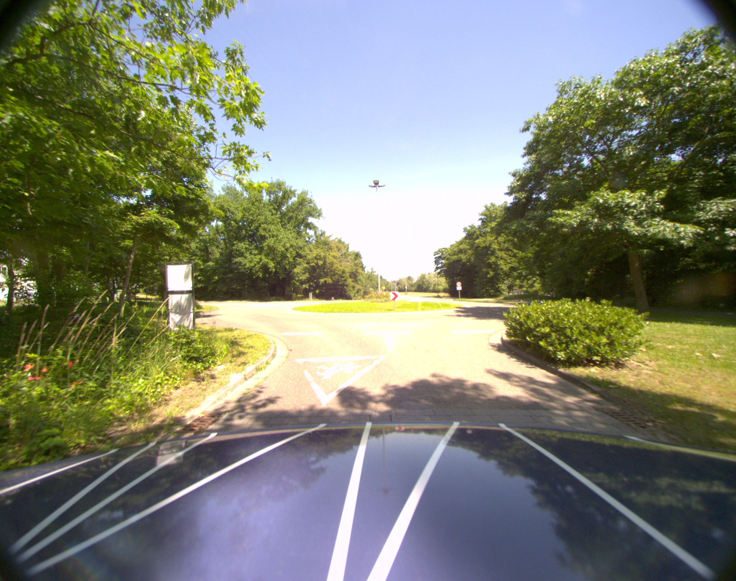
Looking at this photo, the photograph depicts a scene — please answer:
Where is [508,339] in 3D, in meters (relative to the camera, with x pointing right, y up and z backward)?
(3.40, -1.12, -6.34)

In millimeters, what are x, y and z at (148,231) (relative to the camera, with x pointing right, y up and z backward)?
(-11266, 3142, -13194)

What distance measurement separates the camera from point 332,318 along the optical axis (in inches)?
540

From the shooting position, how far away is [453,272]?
50.9m

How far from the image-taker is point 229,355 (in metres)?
6.33

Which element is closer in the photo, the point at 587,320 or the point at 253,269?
the point at 587,320

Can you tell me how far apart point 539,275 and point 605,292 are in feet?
24.0

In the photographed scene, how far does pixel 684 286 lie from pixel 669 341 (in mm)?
14638

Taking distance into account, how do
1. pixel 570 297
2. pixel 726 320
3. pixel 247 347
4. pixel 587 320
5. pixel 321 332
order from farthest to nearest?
pixel 570 297
pixel 726 320
pixel 321 332
pixel 247 347
pixel 587 320

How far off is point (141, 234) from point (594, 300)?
94.4 ft

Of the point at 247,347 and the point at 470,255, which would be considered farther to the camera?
the point at 470,255

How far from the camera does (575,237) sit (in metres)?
10.6

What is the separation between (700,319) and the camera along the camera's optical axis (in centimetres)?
1081

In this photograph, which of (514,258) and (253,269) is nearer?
(514,258)

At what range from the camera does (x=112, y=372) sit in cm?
377

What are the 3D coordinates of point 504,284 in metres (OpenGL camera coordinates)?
(18.80, 1.29, -36.04)

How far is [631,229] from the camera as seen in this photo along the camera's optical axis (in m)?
8.17

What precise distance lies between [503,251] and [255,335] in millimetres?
34128

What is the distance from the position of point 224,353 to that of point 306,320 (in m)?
7.46

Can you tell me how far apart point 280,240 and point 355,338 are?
100ft

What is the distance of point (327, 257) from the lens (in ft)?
121

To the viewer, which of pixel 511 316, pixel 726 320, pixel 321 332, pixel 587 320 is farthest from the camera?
pixel 726 320

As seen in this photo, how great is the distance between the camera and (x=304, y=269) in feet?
121
